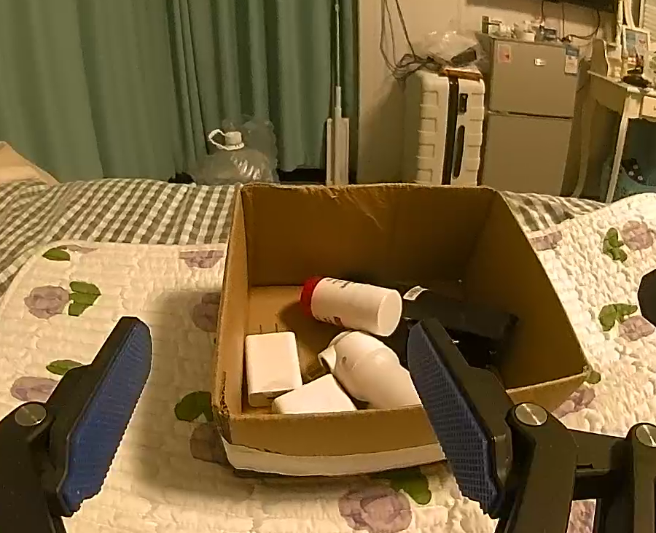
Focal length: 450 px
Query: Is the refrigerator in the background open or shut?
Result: Shut
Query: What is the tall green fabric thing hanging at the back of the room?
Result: A curtain
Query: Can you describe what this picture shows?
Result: A robot gripper's two dark fingers with blue pads are near an open cardboard box of mostly white and black items on a bed with a floral quilt, with a curtain, suitcase and small fridge behind.
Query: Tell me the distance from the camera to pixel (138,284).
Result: approx. 39.1 centimeters
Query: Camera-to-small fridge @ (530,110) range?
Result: approx. 161.3 centimeters
